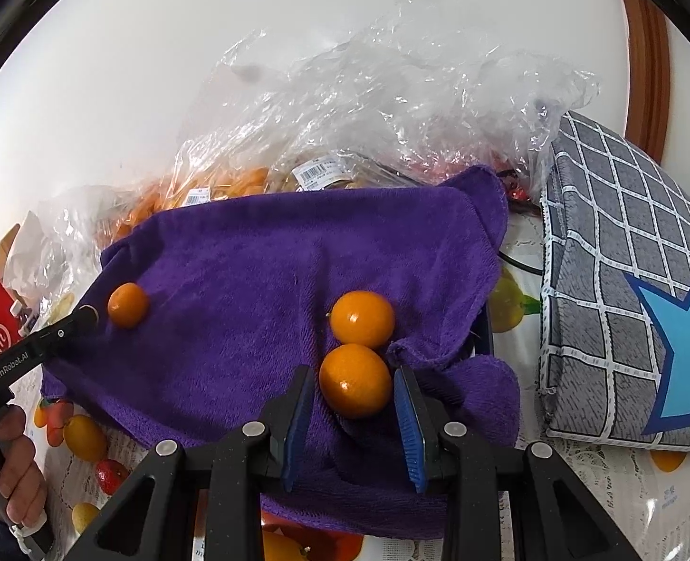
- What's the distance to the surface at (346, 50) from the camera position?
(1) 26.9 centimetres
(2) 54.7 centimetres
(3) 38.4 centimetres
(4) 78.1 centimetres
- (1) 26.9 centimetres
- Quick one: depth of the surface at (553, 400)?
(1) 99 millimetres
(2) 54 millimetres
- (1) 99 millimetres
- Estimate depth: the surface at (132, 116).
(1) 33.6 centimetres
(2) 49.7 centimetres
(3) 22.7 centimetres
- (1) 33.6 centimetres
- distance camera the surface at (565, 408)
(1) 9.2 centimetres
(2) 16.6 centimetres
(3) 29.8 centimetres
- (1) 9.2 centimetres
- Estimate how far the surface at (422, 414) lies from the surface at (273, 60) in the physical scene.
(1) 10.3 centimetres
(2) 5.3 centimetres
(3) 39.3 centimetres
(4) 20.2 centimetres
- (3) 39.3 centimetres
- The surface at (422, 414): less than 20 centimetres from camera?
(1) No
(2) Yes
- (2) Yes
